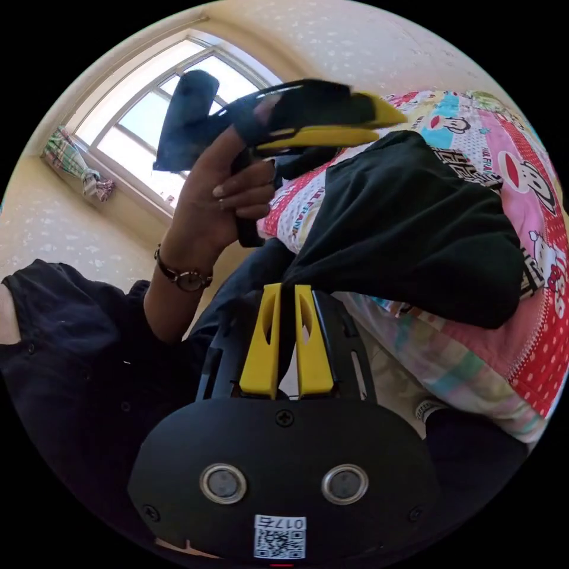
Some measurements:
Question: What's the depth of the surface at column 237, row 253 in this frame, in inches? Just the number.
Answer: 87.5

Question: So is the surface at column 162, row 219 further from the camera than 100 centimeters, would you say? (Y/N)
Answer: Y

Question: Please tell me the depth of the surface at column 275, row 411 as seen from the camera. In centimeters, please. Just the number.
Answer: 4.7

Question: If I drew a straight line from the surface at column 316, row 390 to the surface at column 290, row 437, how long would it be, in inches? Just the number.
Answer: 0.9

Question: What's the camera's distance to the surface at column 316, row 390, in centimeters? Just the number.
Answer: 5.9

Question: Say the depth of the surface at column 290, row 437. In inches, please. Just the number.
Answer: 1.6

